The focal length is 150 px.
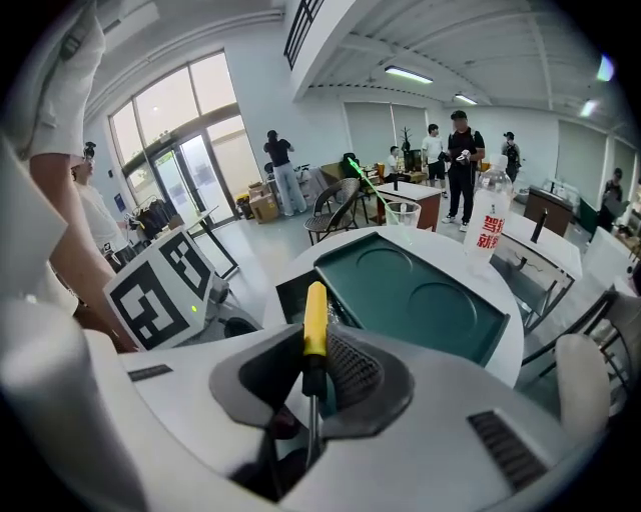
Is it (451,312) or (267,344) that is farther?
(451,312)

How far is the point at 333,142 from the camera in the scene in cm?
326.1

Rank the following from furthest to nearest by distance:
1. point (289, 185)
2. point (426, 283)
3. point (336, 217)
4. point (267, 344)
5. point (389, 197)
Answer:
1. point (289, 185)
2. point (389, 197)
3. point (336, 217)
4. point (426, 283)
5. point (267, 344)

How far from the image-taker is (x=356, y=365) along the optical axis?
69 millimetres

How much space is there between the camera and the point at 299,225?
2.507 metres

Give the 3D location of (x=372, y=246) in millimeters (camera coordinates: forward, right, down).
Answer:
(257, 95, -9)

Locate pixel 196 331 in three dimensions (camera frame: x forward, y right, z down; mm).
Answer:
(77, -81, 53)

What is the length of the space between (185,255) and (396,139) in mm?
5342

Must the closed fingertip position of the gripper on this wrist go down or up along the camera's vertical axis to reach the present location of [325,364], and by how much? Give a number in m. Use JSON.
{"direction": "down", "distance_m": 0.030}

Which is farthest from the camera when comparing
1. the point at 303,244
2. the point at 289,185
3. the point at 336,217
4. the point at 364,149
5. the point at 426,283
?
the point at 364,149

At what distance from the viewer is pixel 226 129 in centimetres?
265.3

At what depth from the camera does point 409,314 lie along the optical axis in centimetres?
14.7

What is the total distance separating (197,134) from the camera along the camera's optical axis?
8.056 ft

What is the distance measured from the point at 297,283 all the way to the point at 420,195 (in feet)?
4.726

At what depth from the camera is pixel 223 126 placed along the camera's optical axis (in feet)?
8.512

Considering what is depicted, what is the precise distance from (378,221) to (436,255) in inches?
68.86

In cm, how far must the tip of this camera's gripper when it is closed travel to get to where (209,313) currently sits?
10.4

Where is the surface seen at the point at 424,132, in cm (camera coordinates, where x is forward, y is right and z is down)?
(352.4, 342.5, -387.4)

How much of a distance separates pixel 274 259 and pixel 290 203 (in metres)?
1.526

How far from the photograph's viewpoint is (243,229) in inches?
115.93

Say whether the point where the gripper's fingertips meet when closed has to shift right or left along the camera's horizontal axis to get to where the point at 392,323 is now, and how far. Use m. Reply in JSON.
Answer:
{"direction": "right", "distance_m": 0.087}

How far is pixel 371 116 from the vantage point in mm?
3132

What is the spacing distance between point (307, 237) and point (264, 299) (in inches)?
42.71

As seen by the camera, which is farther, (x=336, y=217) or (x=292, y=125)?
(x=292, y=125)

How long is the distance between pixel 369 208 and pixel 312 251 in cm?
247.9

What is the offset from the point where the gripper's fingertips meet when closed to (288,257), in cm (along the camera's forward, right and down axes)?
(169.3, -34.9, 1.6)

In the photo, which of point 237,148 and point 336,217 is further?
point 237,148
